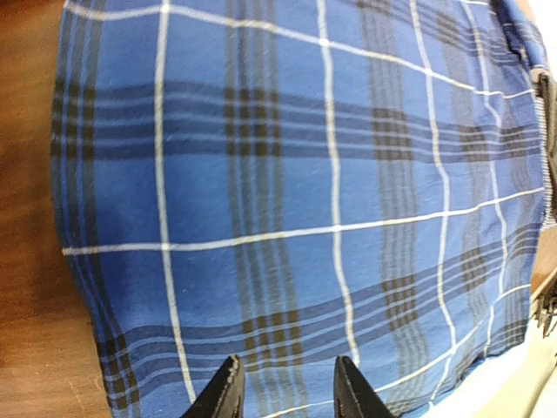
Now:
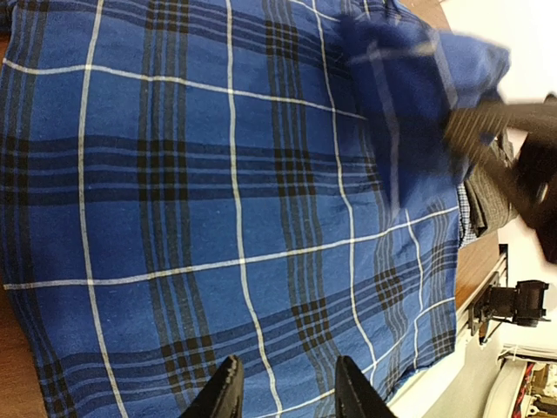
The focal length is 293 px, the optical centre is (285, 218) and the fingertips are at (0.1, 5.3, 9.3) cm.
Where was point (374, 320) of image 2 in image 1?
[458, 302]
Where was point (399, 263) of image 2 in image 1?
[486, 242]
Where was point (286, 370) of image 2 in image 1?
[371, 351]
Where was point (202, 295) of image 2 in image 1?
[292, 265]
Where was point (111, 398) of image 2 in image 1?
[179, 375]
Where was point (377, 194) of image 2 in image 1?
[471, 166]
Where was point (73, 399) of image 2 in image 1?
[136, 377]
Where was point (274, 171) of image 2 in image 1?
[372, 131]
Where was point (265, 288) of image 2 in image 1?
[358, 259]
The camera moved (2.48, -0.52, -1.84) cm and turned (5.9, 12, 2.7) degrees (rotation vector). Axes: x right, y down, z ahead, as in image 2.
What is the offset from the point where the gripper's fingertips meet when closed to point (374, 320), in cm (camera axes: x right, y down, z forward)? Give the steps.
Match in image 1: (458, 302)
Lens distortion: too large to triangulate
Estimated depth ≈ 26.9 cm
Right of the camera ≈ 8.8 cm
Down from the camera ≈ 10.2 cm
Offset = (right, down, depth) - fingertips = (8.8, 10.2, 26.9) - (0.1, 5.3, 9.3) = (8.7, 4.9, 17.6) cm
Is that point where the fingertips would close? no
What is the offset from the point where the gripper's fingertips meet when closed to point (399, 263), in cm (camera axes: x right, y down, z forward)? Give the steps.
Match in image 1: (486, 242)
Lens distortion: too large to triangulate
Estimated depth ≈ 30.1 cm
Right of the camera ≈ 12.5 cm
Down from the camera ≈ 4.9 cm
Offset = (right, down, depth) - fingertips = (12.5, 4.9, 30.1) - (0.1, 5.3, 9.3) = (12.4, -0.4, 20.8) cm
Is that point where the fingertips would close? no
